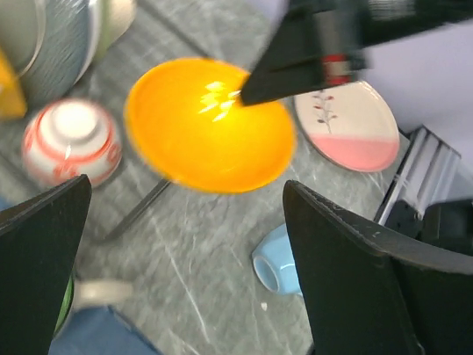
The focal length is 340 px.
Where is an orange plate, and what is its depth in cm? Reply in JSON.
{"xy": [211, 143], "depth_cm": 28.9}
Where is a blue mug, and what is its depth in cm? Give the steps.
Pixel: (273, 257)
Endpoints: (267, 235), (281, 293)
Span in the image = sqrt((281 - 267)**2 + (293 - 235)**2) = 60 px
Physical span ~ 6.5 cm
Distance from the camera = focal length * physical span / span in the image = 340 * 6.5 / 60 = 36.8 cm
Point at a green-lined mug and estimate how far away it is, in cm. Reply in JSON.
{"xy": [83, 293], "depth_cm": 28.3}
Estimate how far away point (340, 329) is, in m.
0.09
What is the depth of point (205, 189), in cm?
22.6
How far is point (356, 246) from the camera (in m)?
0.08
